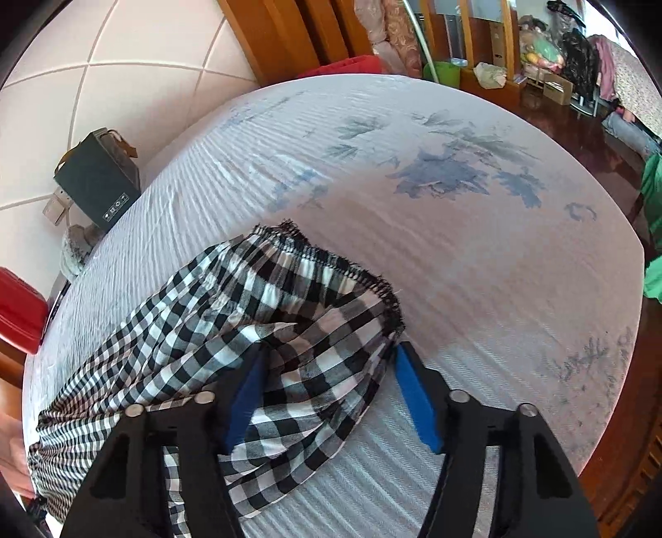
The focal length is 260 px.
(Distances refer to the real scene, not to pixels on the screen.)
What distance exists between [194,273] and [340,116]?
259 mm

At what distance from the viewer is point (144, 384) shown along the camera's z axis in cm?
12.4

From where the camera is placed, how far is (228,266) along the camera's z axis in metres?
0.139

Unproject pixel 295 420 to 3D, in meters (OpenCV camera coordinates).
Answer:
(-0.015, 0.061, 0.099)

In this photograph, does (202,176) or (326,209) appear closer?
(326,209)

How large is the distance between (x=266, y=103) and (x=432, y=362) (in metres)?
0.522

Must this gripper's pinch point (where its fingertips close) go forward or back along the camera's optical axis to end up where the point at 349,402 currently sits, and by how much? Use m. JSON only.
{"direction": "back", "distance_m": 0.022}

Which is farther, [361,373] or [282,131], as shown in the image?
[282,131]

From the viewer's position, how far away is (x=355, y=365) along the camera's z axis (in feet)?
0.336

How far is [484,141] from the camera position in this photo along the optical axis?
0.190m

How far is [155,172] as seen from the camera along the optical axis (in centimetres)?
42.4

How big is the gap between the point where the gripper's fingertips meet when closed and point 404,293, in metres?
0.053

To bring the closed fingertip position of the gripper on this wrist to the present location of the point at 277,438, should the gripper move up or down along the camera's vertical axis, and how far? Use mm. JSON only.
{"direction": "down", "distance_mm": 36}

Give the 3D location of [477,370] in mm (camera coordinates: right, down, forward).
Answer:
(76, 46, 109)

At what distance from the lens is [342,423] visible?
0.104 meters

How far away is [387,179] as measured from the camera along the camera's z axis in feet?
0.633

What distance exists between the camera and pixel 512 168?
16.5 cm

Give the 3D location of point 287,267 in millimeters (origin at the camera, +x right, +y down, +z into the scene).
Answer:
(-21, -7, 129)

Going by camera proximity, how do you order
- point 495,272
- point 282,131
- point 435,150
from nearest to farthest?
point 495,272, point 435,150, point 282,131

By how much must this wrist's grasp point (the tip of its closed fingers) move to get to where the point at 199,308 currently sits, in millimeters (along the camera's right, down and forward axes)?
(-79, -19, 8)

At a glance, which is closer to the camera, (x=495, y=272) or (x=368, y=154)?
(x=495, y=272)

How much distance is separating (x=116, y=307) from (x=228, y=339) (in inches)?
9.20

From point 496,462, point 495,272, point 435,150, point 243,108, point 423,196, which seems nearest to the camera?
point 496,462

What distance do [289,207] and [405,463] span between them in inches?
7.87

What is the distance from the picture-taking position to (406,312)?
0.136 meters

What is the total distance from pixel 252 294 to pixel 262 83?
0.885m

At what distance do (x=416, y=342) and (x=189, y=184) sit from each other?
1.151 ft
